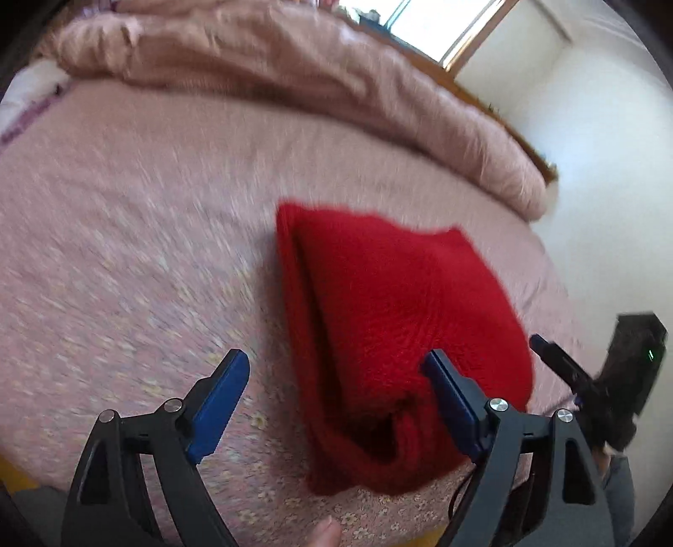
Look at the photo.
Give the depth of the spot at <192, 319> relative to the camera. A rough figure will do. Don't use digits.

Sixteen centimetres

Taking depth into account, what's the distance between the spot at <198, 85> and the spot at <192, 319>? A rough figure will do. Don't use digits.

Forty-one centimetres

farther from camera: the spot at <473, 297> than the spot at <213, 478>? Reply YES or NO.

YES

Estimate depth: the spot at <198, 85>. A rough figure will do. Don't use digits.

Thirty centimetres

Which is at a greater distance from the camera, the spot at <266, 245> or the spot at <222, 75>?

The spot at <222, 75>

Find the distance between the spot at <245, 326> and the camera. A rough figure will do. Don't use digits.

Eighteen centimetres

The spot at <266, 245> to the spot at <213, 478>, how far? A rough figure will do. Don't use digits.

Nineteen centimetres

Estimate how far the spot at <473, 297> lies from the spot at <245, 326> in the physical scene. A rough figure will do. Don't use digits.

Eighteen centimetres

